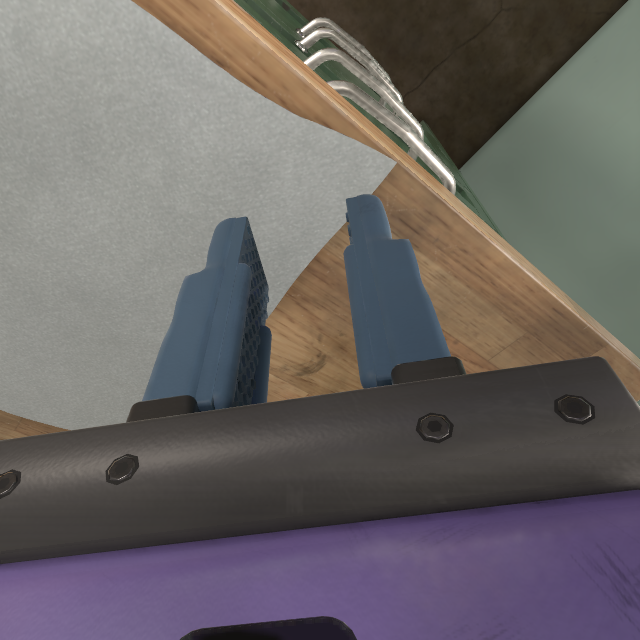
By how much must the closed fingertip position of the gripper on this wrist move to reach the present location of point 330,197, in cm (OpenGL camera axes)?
(1.2, 5.6, -15.4)

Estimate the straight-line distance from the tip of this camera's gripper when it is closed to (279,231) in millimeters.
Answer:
174

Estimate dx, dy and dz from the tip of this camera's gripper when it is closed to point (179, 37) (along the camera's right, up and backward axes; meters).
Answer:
(-0.069, 0.125, -0.095)

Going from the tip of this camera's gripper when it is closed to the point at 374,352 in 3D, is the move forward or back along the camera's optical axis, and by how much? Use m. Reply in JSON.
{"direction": "back", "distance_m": 0.063}

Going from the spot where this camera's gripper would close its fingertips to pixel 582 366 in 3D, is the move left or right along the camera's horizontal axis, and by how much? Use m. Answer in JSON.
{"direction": "right", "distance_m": 0.041}

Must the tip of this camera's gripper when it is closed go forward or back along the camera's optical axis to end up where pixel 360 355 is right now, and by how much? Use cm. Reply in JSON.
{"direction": "back", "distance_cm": 6.1}

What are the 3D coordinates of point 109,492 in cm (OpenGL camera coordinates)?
(-2.8, -2.3, -6.3)

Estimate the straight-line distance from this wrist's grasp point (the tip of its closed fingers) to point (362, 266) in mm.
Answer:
44

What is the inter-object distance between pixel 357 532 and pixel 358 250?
0.077 meters

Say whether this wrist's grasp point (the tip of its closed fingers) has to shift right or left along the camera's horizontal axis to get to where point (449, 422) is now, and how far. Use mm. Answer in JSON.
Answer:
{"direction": "right", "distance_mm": 22}

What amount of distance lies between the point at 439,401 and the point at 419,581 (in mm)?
24

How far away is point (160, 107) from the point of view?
10.57 inches

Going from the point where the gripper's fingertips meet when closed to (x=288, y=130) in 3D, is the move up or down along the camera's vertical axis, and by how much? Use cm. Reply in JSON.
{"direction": "up", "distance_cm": 8.8}

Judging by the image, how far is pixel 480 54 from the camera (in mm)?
1067

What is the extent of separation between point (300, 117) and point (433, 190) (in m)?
0.098

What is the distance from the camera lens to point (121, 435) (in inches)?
2.76

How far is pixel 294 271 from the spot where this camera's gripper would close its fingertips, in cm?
18.9

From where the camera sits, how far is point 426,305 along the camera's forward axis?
0.096 m

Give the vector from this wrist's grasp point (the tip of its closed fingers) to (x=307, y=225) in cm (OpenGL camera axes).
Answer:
(-0.4, 4.0, -16.7)

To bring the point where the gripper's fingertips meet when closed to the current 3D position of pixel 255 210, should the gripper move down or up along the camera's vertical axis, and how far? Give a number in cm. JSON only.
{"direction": "up", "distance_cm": 4.8}
